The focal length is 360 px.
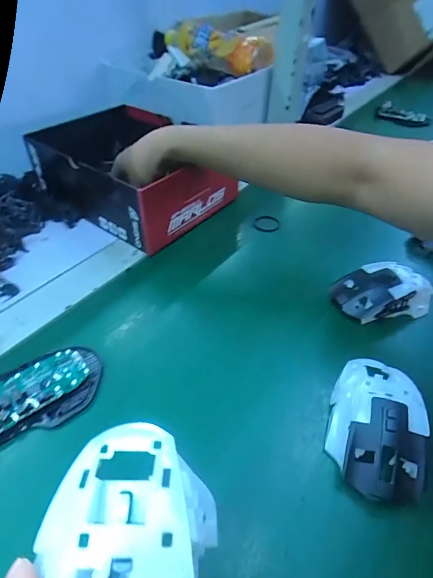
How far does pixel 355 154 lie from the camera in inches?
13.27

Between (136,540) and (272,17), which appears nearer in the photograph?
(136,540)

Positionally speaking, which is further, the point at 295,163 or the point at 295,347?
the point at 295,347

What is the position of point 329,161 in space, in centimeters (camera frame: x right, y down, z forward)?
(10.8, -12.1, 34.7)

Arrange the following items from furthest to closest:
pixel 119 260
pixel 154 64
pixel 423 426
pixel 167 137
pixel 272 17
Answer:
pixel 272 17
pixel 154 64
pixel 119 260
pixel 167 137
pixel 423 426

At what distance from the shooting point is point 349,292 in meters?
0.38

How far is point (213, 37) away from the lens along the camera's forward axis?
635mm

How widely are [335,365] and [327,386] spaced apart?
0.98 inches

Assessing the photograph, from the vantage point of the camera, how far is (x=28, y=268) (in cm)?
43.4

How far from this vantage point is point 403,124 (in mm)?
778

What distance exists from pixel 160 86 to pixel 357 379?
510mm

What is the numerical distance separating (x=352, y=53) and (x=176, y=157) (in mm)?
932

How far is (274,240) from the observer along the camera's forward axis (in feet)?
1.59

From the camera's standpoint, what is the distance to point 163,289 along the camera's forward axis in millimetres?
444

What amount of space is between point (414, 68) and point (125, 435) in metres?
1.10

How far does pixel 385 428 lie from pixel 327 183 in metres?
0.23

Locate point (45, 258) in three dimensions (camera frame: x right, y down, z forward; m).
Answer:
(-0.212, -0.038, 0.451)

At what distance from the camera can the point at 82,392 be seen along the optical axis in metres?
0.32

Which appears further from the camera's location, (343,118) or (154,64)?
(343,118)

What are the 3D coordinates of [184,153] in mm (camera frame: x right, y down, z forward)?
(-35, -150, 402)

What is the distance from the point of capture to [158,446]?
6.44 inches

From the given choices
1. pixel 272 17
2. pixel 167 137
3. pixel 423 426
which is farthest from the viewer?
pixel 272 17
